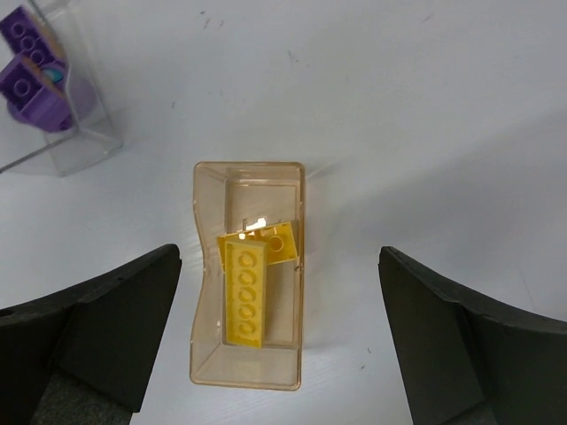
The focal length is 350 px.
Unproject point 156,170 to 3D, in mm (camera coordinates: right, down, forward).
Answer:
(-125, -36, 320)

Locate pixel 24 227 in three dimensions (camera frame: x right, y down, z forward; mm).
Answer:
(-258, 17, 332)

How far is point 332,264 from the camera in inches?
11.88

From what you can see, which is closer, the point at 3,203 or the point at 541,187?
the point at 541,187

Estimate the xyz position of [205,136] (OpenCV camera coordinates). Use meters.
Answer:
(-0.078, -0.067, 0.316)

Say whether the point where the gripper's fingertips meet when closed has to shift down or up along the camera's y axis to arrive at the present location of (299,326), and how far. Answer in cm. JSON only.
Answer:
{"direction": "down", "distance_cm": 7.5}

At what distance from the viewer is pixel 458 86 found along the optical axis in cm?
29.5

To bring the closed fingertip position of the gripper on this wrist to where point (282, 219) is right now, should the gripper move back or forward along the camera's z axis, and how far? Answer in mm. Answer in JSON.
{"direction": "forward", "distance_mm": 158}

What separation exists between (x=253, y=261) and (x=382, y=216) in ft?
0.381

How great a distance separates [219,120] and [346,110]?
0.115 m

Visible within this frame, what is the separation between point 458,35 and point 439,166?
0.115 m

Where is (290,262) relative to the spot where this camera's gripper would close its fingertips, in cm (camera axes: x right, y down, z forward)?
(0.5, 2.7, 15.6)

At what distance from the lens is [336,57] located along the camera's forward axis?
1.005 feet

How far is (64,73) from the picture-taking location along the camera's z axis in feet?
0.966

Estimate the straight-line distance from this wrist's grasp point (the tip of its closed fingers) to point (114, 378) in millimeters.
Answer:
74

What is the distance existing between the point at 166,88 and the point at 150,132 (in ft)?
0.142

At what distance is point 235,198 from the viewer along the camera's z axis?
0.312 metres

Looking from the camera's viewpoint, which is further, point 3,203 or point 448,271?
point 3,203

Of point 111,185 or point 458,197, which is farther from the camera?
point 111,185

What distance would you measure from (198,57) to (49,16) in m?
0.158

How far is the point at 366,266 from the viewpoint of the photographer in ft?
0.981

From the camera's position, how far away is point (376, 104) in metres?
0.302

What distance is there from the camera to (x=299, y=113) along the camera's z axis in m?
0.308

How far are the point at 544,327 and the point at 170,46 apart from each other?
1.146 feet

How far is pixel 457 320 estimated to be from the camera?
7.8cm
